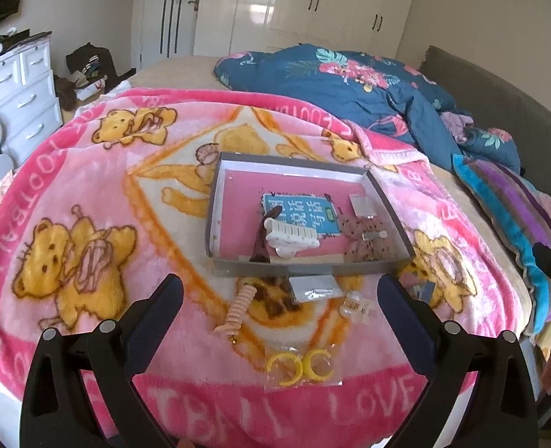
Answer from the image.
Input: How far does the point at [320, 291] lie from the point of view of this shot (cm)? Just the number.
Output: 27.7
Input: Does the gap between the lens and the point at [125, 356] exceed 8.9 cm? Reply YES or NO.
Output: NO
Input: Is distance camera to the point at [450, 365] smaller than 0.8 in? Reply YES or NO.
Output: NO
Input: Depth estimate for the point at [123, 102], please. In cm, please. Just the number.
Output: 49.2
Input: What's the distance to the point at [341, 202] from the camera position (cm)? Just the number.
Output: 43.0
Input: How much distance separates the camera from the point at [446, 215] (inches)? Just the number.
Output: 18.1
